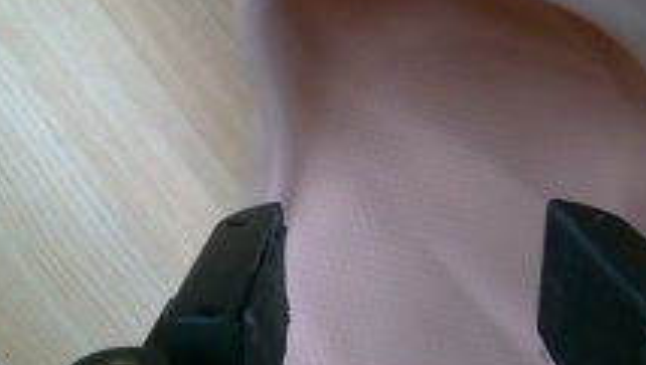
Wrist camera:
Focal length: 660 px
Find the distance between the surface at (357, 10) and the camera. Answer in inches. Approx. 6.5 in.
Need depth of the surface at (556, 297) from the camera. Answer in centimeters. Approx. 9.8 cm.
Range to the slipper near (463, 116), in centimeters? Approx. 16.7 cm.
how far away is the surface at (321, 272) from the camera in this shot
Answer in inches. Approx. 6.6 in.
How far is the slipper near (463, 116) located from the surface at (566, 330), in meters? Approx. 0.084 m.
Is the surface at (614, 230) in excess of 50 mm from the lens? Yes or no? Yes.
